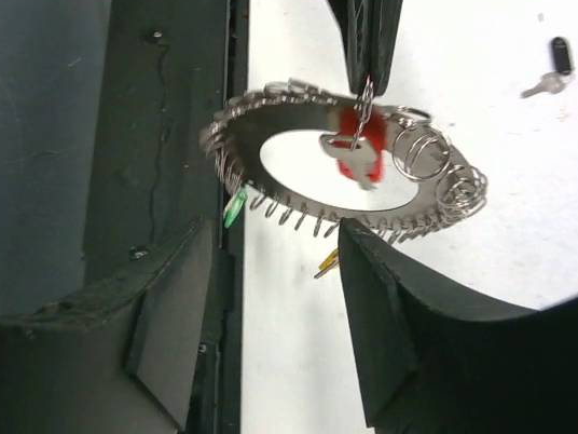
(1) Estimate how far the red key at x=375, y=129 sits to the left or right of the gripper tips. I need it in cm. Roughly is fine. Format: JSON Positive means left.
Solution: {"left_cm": -4}
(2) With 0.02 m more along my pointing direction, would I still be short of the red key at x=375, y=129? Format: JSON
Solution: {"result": true}
